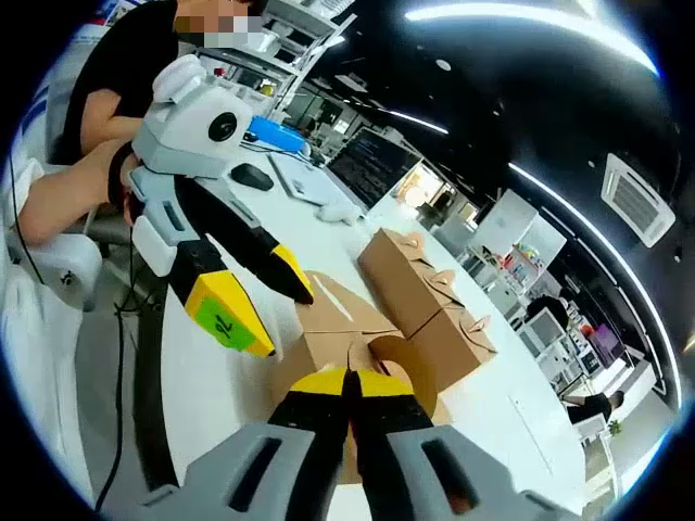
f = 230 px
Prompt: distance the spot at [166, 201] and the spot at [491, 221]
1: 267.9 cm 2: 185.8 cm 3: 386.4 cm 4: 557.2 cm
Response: 4

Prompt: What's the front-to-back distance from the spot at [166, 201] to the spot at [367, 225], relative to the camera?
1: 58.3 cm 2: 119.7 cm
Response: 1

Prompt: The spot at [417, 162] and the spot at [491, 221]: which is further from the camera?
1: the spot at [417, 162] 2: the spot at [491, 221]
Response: 2

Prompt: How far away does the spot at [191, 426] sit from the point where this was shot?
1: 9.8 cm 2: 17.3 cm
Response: 1

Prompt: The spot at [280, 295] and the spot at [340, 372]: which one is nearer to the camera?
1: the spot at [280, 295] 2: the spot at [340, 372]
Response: 2

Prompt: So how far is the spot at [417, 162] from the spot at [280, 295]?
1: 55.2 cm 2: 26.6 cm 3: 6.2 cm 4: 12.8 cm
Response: 1

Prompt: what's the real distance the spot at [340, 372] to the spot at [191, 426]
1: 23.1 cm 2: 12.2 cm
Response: 2

